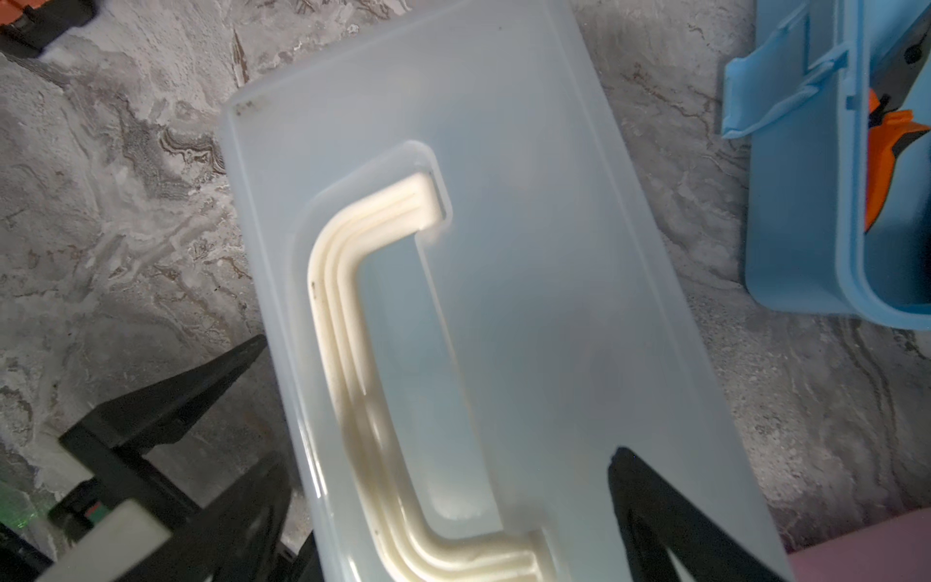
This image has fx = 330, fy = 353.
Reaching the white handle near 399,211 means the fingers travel 2.0 cm to the left, 5.8 cm up and 5.3 cm forward.
